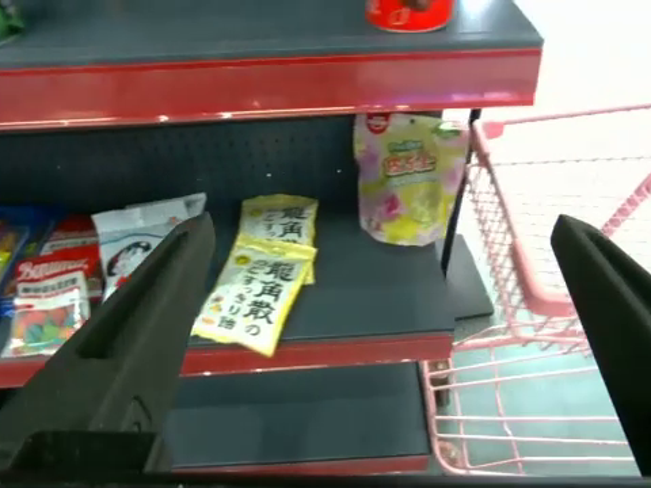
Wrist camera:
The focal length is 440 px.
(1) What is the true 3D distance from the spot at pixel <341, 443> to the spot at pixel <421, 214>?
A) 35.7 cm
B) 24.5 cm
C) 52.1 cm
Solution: C
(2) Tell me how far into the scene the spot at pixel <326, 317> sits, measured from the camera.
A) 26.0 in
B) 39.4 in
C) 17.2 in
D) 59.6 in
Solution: A
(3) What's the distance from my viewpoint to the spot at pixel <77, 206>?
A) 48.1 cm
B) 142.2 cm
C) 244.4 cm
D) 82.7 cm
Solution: D
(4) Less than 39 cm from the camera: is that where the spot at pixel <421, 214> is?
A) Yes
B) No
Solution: B
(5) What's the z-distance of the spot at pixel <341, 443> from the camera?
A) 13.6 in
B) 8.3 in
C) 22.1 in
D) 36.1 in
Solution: D
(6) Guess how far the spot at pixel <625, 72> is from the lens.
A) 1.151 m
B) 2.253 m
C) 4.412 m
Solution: B
